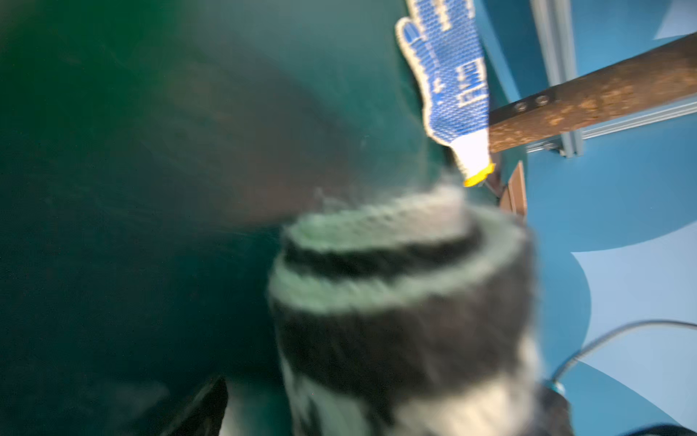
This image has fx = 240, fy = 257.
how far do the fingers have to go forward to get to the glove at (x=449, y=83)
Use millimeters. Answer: Looks like 189mm.
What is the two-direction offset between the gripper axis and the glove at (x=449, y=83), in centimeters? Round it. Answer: To line the gripper up with the glove at (x=449, y=83) in its own frame, it should move 9cm right and 10cm up.
